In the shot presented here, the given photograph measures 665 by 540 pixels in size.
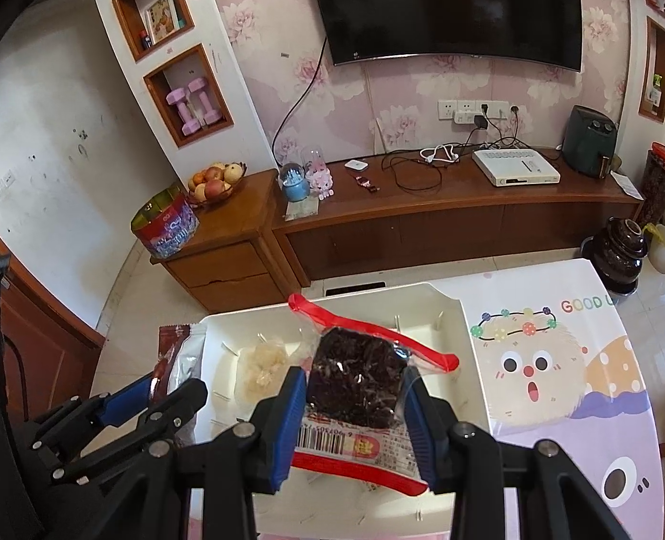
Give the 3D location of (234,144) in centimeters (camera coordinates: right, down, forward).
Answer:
(-40.0, -51.5, 106.6)

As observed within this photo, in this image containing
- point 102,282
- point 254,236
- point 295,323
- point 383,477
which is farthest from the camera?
point 102,282

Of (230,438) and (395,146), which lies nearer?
(230,438)

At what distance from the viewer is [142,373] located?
122.0 cm

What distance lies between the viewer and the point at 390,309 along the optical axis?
0.320 meters

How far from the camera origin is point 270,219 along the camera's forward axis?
100.5cm

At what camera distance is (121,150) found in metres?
1.741

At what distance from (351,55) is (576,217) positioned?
3.625ft

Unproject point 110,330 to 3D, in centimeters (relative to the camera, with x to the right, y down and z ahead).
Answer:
(-149.8, 35.6, 151.0)

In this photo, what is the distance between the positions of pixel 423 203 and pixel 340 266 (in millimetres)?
452

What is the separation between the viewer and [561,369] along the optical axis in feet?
0.849

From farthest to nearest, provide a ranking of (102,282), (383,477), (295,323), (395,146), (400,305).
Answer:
(102,282), (395,146), (295,323), (400,305), (383,477)

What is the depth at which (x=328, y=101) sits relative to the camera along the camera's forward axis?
3.391ft

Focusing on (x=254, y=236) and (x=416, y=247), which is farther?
(x=416, y=247)

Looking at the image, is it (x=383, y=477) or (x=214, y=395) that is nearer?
(x=383, y=477)

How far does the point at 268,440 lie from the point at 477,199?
103.5 centimetres

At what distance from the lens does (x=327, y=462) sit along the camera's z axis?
4.59 inches

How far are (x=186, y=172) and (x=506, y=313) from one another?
4.220ft

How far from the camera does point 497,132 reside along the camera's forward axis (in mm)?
1063

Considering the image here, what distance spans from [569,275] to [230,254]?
95.4cm

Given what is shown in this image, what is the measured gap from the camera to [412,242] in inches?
43.48

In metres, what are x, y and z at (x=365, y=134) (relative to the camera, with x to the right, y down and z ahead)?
(0.131, -0.582, 1.149)

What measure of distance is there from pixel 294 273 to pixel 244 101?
2.400 ft
